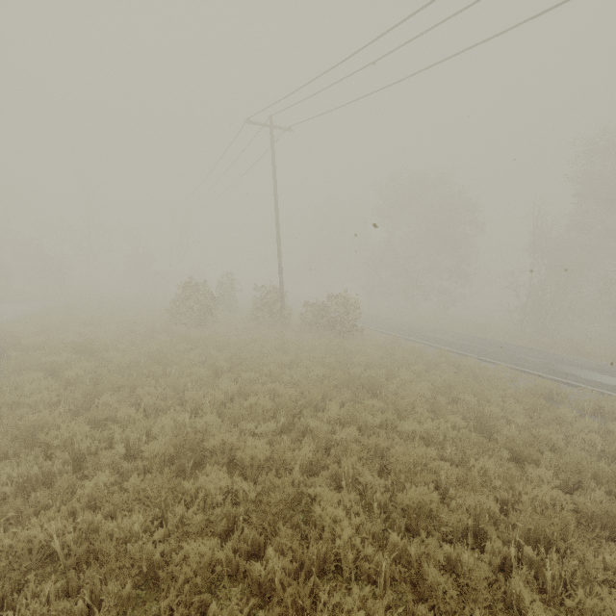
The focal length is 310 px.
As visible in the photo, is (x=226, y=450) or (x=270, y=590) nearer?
(x=270, y=590)

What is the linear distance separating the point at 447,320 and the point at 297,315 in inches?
634

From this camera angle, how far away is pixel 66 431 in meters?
5.70

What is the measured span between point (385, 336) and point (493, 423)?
12402 mm

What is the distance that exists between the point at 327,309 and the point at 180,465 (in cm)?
1385

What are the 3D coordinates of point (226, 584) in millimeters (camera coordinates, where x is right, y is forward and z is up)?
(-968, 3666, -3294)

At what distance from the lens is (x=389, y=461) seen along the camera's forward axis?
6.26 meters

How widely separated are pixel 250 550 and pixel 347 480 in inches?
80.7

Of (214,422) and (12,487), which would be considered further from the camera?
(214,422)

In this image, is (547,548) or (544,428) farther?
(544,428)

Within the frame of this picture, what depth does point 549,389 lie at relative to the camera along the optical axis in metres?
11.1

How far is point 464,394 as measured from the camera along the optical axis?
32.6 feet

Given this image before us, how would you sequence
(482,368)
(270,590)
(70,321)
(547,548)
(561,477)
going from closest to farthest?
(270,590), (547,548), (561,477), (482,368), (70,321)

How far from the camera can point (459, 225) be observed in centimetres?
3209

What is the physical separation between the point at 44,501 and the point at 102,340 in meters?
8.77

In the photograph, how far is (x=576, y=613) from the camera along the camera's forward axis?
3.33 metres

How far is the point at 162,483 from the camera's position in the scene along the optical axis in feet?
14.7

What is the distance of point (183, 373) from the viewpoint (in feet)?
32.1

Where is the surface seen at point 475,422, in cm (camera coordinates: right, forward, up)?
(430, 789, -292)

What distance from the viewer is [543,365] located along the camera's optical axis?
1492cm

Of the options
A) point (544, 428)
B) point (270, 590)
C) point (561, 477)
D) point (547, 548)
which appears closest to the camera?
point (270, 590)
